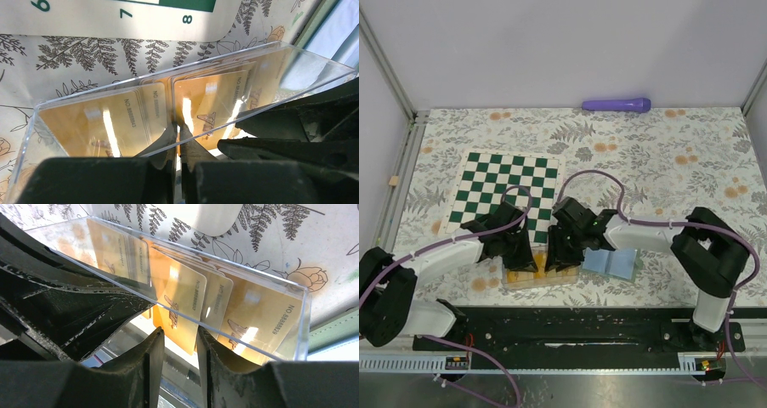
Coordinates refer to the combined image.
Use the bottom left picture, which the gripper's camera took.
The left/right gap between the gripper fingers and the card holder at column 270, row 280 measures 5.6 centimeters right.
